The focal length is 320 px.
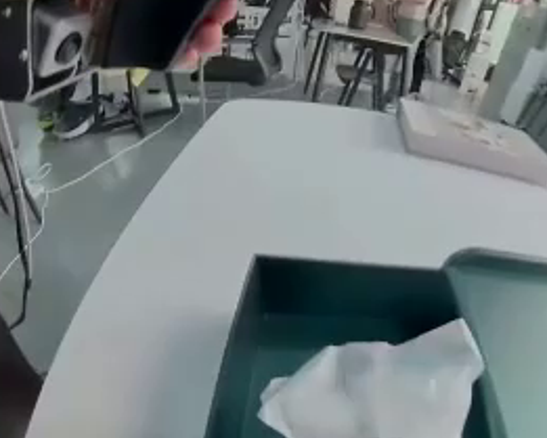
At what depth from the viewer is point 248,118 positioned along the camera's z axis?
0.52m

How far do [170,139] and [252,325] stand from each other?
2.21 metres

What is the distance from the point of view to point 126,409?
17.6cm

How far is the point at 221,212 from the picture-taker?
328mm

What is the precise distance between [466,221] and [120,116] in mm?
2553

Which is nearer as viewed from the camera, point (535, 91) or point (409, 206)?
point (409, 206)

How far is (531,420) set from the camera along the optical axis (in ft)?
0.30

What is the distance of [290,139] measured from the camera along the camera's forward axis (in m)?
0.46

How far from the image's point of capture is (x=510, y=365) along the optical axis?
4.56 inches

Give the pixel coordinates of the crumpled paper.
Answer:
(372, 382)

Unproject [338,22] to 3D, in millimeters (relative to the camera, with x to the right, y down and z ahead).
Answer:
(406, -1527, 2301)

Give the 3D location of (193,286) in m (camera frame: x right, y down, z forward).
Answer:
(-0.064, 0.051, 0.254)

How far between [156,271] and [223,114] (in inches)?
13.32

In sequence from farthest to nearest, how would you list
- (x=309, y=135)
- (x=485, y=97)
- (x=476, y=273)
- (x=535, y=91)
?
(x=485, y=97) → (x=535, y=91) → (x=309, y=135) → (x=476, y=273)

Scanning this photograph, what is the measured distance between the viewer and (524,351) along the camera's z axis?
12.1 centimetres

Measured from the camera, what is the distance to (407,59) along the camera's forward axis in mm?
1880

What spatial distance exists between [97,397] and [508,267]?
278mm

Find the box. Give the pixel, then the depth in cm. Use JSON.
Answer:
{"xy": [250, 348], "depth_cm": 18.5}
